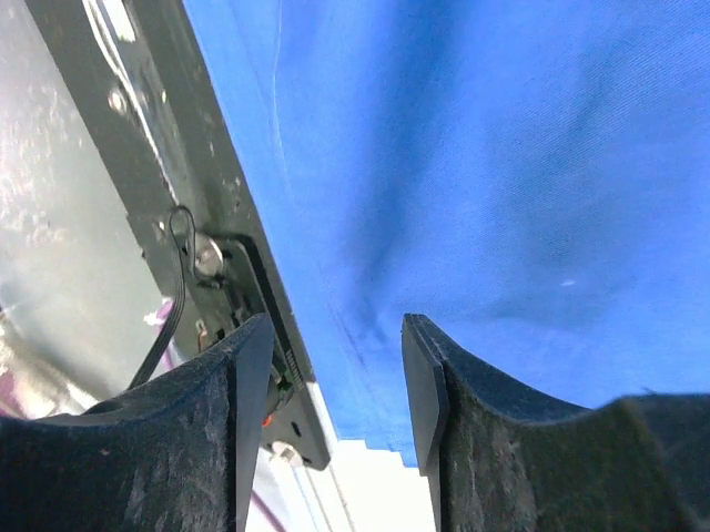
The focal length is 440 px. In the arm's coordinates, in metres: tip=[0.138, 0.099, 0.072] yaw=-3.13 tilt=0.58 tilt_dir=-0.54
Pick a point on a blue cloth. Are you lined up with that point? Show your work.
Blue cloth: at (486, 166)
Where the gripper would land: (405, 244)
Error right in the image ≈ 0.029 m
Error up in the image ≈ 0.041 m
Image right, in the arm's axes = (cos(yaw), sin(yaw)) = (cos(-3.13), sin(-3.13)) = (-1.000, -0.012)
Image up, in the arm's axes = (-sin(yaw), cos(yaw)) = (0.012, -1.000)
Move = error right · image right + error up · image up = 0.029 · (-1.000, -0.012) + 0.041 · (0.012, -1.000) = (-0.029, -0.041) m
Goal = tip + move = (0.138, 0.099) + (-0.029, -0.041) = (0.109, 0.058) m
Length of the move = √((-0.029)² + (-0.041)²) = 0.050 m
Lined up (within 0.02 m)? 0.050 ≥ 0.02, so no
